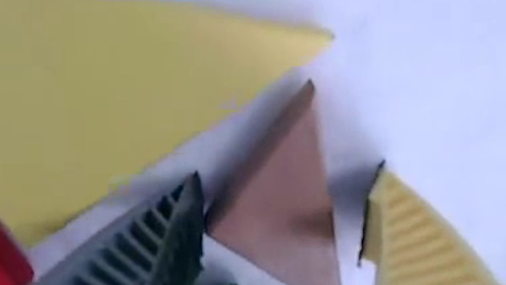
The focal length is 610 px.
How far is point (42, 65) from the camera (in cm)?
10.2
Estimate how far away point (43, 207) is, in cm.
10.9
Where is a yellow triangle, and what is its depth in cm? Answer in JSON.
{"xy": [50, 89], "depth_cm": 10.4}
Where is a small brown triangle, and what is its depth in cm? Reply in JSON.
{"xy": [285, 216], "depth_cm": 11.2}
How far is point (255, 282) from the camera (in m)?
0.126
